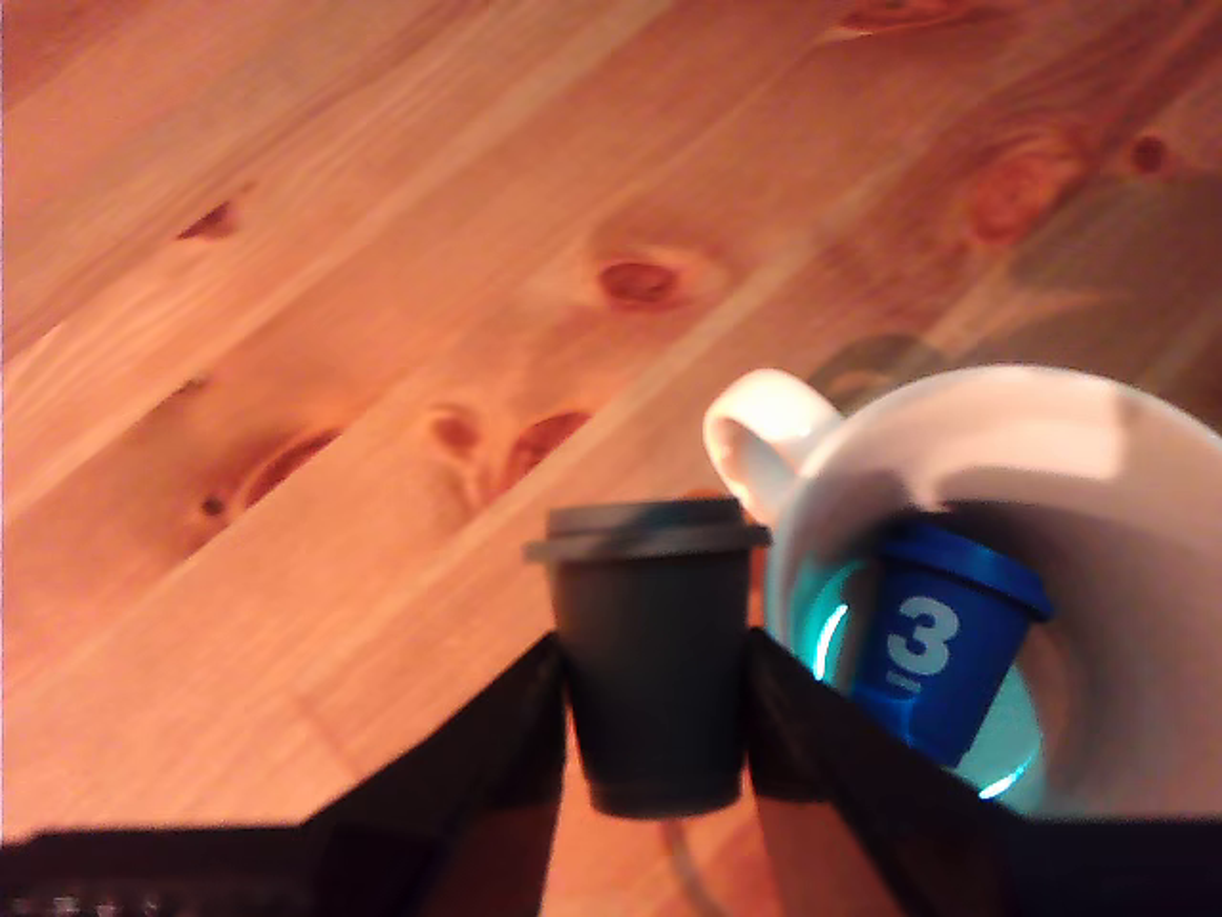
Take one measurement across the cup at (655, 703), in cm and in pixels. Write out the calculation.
Actual size ≈ 4.2 cm
Endpoints: (645, 503), (662, 816)
Size in pixels = √((662 - 645)² + (816 - 503)²) = 313 px
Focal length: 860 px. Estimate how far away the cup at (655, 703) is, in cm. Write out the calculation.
Depth = focal length · actual size / size in pixels = 860 · 4.2 / 313 = 11.5 cm
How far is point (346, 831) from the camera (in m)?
0.055
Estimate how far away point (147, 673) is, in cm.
22.2
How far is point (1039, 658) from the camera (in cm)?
18.9
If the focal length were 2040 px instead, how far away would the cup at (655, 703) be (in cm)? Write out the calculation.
Depth = focal length · actual size / size in pixels = 2040 · 4.2 / 313 = 27.4 cm
